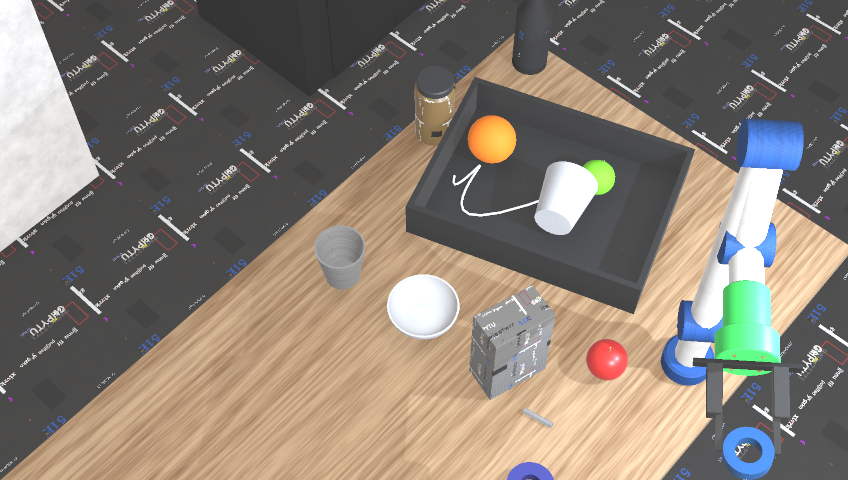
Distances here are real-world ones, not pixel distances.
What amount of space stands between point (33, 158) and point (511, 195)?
1439 mm

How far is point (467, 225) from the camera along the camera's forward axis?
1906 mm

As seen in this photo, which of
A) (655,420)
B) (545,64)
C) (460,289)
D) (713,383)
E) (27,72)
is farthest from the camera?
(27,72)

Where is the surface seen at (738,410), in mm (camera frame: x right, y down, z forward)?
(746, 404, 2807)

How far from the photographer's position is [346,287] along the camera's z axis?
1922 mm

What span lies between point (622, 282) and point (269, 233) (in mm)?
1420

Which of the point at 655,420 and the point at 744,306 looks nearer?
the point at 744,306

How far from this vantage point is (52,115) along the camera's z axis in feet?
9.476

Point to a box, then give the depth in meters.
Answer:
[511,341], 1.688 meters

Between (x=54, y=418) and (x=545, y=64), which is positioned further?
(x=54, y=418)

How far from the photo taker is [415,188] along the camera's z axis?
6.380 ft

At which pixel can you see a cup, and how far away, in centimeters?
(564, 197), 192.3 centimeters

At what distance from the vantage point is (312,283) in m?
1.933

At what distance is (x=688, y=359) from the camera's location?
1.795 m

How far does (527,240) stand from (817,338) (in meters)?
1.251

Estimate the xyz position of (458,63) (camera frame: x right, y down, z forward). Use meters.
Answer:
(0.099, -0.505, 3.389)

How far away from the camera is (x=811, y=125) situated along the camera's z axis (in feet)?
10.729

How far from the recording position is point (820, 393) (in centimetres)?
283.1

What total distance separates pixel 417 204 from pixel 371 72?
148.3 centimetres
